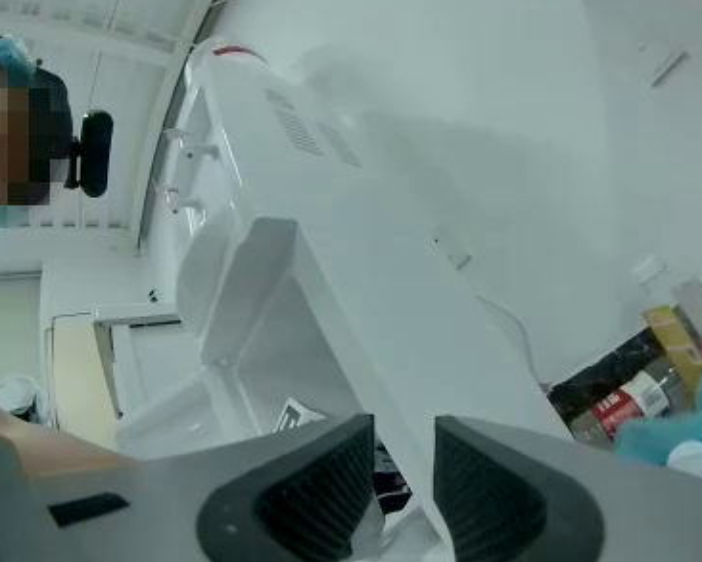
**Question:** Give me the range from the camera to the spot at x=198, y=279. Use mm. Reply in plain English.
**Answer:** Measured from the camera, the spot at x=198, y=279 is 321 mm away.

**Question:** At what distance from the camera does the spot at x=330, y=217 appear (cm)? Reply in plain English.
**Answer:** The spot at x=330, y=217 appears at a camera distance of 30.6 cm.

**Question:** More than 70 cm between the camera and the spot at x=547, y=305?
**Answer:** Nope.

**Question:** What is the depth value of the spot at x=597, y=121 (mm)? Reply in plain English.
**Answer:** The spot at x=597, y=121 is at a depth of 301 mm.

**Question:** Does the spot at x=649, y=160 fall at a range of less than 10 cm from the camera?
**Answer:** Nope.

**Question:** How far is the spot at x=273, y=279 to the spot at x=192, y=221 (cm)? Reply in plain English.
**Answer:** In the real scene, the spot at x=273, y=279 and the spot at x=192, y=221 are separated by 30.7 cm, point to point.

